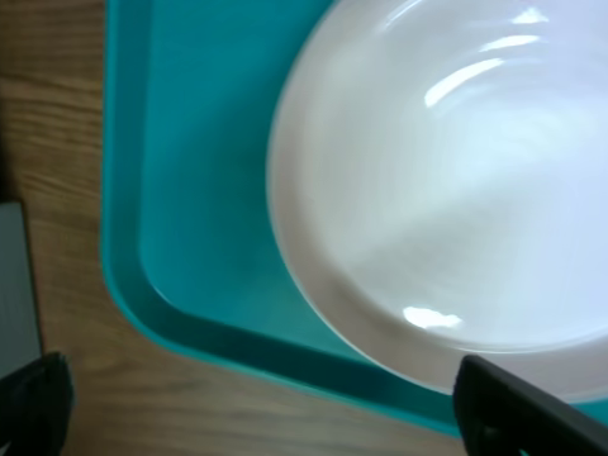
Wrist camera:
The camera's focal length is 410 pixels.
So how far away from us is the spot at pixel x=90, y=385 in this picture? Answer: approx. 0.254 m
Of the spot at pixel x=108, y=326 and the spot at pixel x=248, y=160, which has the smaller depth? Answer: the spot at pixel x=248, y=160
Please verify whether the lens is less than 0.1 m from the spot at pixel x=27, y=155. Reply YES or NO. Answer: NO
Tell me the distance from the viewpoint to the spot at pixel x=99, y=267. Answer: approx. 0.227 m
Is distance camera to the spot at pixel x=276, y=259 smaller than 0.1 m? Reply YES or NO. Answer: NO
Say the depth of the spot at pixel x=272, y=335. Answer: approx. 0.219 m
